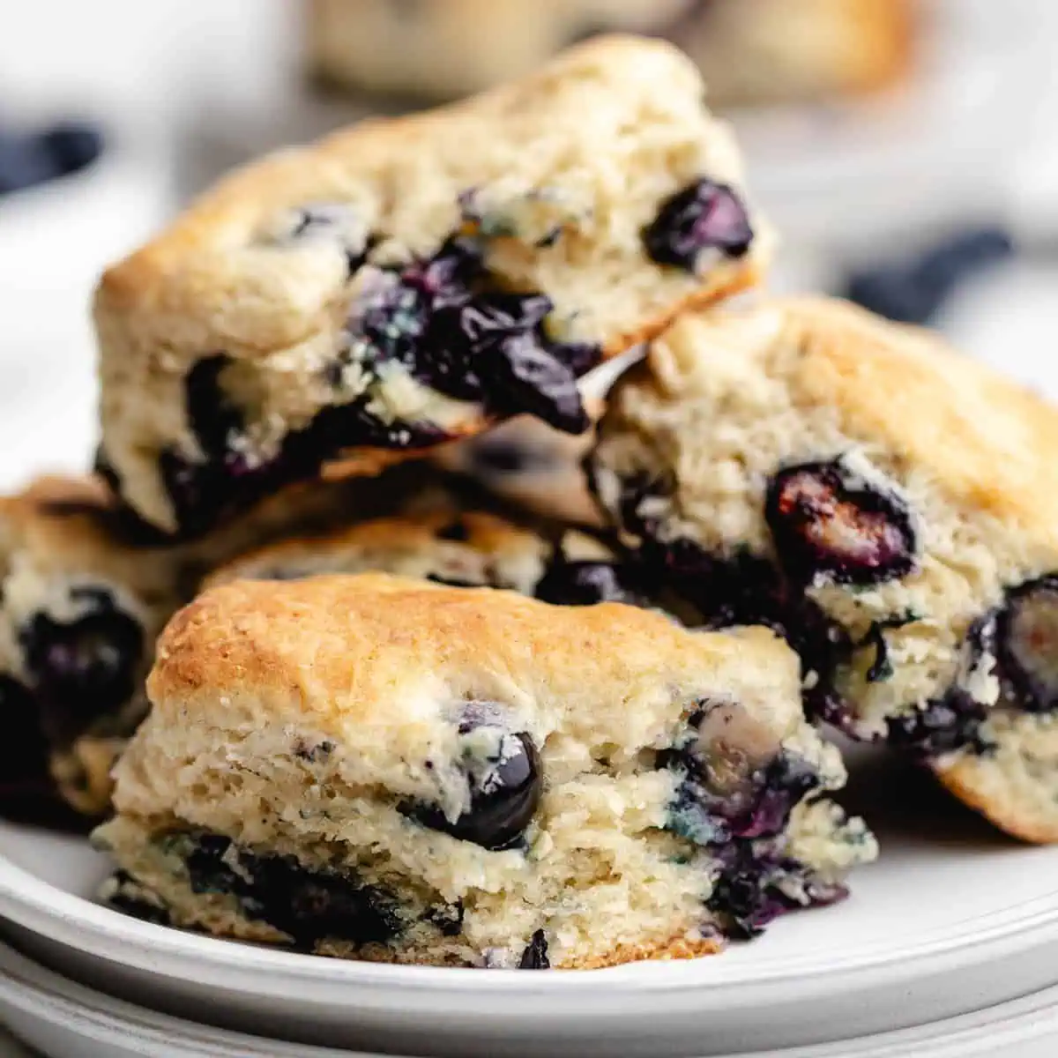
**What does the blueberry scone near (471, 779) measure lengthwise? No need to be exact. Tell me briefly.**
Around 7 centimetres, longest side.

